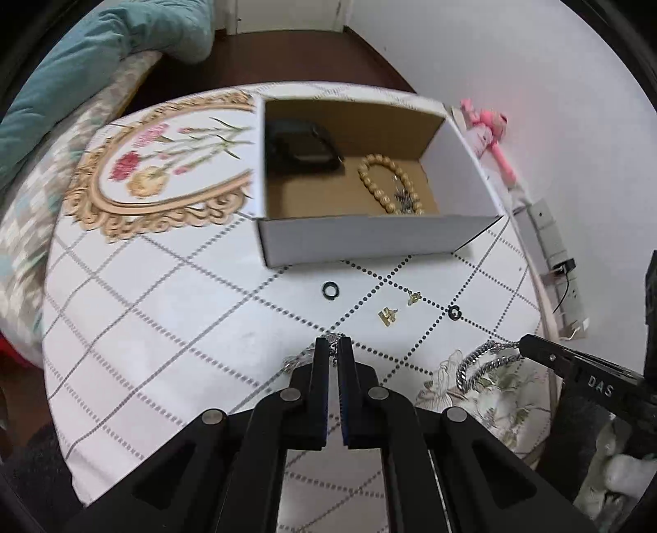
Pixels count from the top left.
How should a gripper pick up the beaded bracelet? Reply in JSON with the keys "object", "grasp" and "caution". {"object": "beaded bracelet", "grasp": "pinch one side of the bead loop gently from above and lift straight up", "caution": "avoid hitting the box walls or pulling hard on the beads"}
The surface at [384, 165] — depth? Roughly 0.239 meters from the viewpoint.
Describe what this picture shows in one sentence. A black robot gripper reaches over a round table with a patterned white cloth, where an open box holding a beaded bracelet and a black item sits near some small rings, gold-coloured pieces and a silver chain.
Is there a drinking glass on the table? No, there isn't one.
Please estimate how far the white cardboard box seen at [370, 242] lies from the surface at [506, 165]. I get 0.756 meters.
